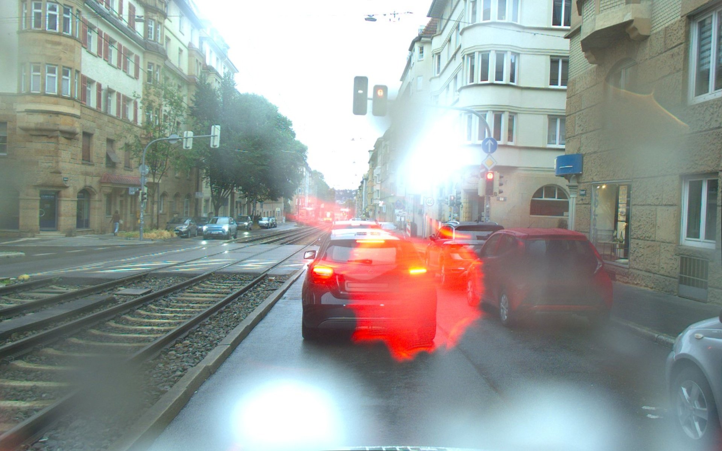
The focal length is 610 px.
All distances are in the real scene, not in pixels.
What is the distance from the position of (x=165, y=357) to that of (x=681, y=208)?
10.8m

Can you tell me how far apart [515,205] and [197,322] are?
27.8 m

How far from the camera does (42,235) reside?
3407 cm

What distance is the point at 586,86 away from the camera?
713 inches

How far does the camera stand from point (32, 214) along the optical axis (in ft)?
111

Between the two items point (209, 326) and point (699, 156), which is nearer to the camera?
point (209, 326)

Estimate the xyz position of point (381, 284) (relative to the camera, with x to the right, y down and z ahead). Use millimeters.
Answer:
(184, 749, 7588)

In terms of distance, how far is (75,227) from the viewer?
1409 inches

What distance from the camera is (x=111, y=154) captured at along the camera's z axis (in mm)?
41084

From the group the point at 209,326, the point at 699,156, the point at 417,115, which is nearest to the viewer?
the point at 209,326

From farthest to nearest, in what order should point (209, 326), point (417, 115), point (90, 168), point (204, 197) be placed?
point (204, 197) → point (417, 115) → point (90, 168) → point (209, 326)

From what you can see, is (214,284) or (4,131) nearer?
(214,284)

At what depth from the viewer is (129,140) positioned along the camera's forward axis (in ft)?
145

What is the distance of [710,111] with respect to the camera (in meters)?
11.8

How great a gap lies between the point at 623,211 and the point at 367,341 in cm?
1399

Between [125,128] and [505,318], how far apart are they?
3416cm

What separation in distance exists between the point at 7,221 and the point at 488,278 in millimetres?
32584

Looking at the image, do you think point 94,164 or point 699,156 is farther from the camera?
point 94,164

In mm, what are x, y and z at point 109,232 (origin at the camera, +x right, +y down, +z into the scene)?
(-17508, 658, 41268)

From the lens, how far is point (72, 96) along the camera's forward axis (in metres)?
34.1

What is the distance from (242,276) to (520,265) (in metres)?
9.48

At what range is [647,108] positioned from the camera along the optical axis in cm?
1424

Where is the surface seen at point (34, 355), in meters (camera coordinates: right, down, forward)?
(-3.88, 1.49, 7.09)
